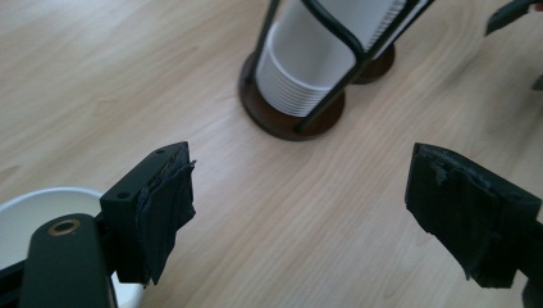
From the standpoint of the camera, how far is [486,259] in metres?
0.07

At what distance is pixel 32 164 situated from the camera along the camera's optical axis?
20.7cm

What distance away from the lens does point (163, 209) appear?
78 mm

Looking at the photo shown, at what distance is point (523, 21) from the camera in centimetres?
42.0

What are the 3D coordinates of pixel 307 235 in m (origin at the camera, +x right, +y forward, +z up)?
(0.031, 0.236, -0.069)

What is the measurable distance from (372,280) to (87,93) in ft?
0.95

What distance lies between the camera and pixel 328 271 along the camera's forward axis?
230 millimetres

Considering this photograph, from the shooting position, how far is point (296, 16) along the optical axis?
0.18 metres

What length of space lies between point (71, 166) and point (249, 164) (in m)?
0.14

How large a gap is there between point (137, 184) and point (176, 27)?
252 mm

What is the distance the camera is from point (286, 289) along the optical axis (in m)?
0.22

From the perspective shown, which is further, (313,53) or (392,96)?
(392,96)

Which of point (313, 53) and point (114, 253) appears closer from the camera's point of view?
point (114, 253)

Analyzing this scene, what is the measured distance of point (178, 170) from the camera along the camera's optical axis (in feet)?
0.29

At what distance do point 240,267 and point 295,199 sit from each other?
0.236ft

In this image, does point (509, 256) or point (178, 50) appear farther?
point (178, 50)

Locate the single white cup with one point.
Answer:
[26, 218]

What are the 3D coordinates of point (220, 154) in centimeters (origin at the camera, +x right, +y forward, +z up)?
(-4.4, 24.2, 0.0)
